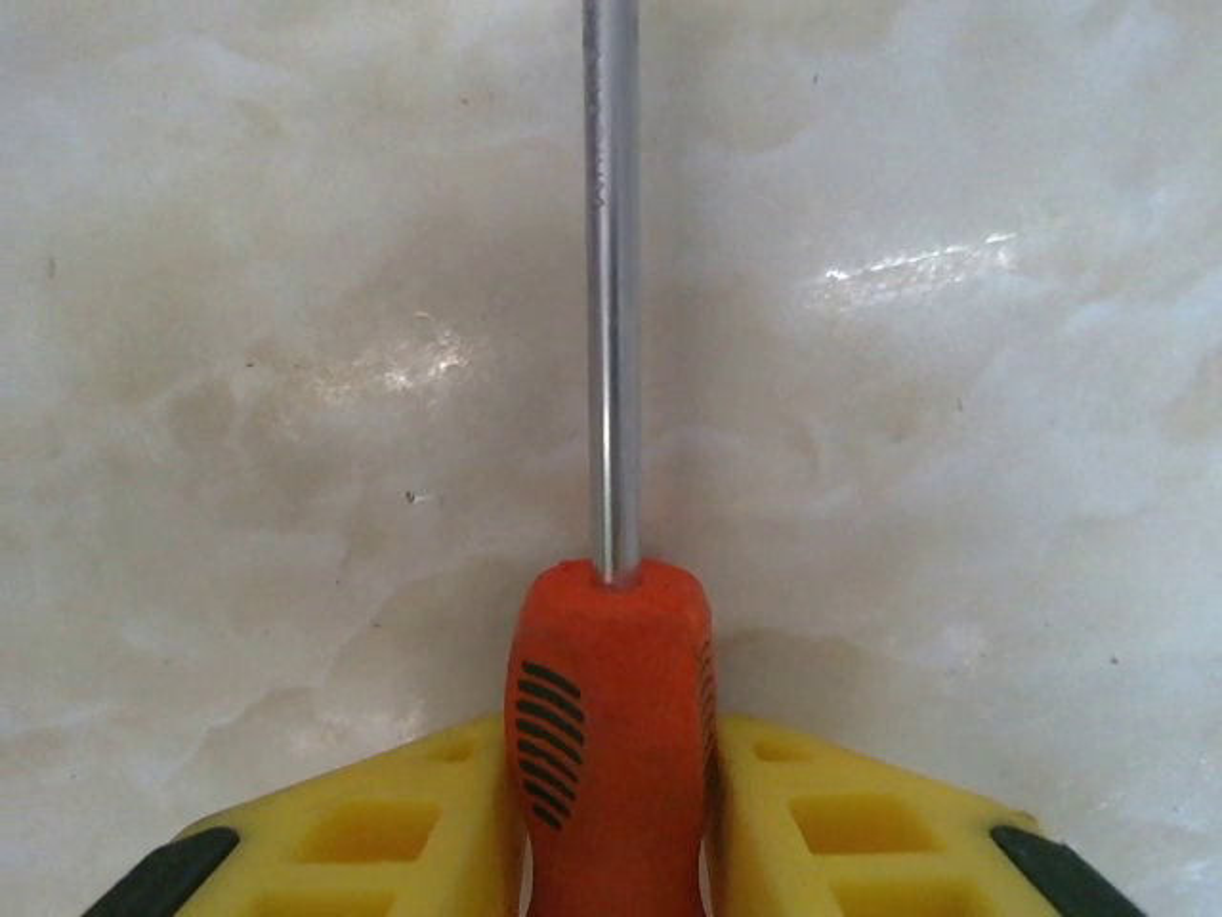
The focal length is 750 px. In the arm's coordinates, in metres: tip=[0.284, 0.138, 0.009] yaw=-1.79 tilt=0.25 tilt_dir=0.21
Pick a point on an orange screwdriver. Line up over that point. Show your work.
Orange screwdriver: at (613, 679)
Where the gripper would land: (616, 750)
Gap right in the picture ~ 0.002 m
Gap up in the picture ~ 0.020 m
Picture right, in the arm's axes = (cos(yaw), sin(yaw)) = (cos(-1.79), sin(-1.79)) = (-0.217, -0.976)
Picture up, in the arm's axes = (-sin(yaw), cos(yaw)) = (0.976, -0.217)
Move = gap right * picture right + gap up * picture up = 0.002 * (-0.217, -0.976) + 0.020 * (0.976, -0.217) = (0.019, -0.006) m
Target = tip + move = (0.284, 0.138) + (0.019, -0.006) = (0.303, 0.132) m
Length of the move = sqrt(0.019**2 + (-0.006)**2) = 0.01992 m
Lined up before the move (within 0.02 m)? 0.01992 < 0.02, so yes
